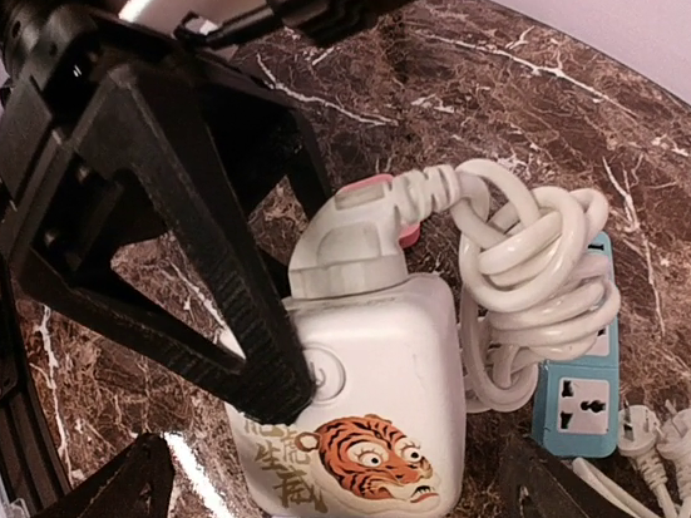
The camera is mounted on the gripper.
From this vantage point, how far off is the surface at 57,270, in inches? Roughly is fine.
3 inches
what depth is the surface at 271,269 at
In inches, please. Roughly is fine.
6 inches
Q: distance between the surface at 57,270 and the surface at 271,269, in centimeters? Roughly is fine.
8 centimeters
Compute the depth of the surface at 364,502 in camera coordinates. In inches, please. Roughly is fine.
4 inches
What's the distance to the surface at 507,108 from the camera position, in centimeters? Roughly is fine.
39 centimeters
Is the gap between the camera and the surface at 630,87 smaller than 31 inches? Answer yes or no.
yes
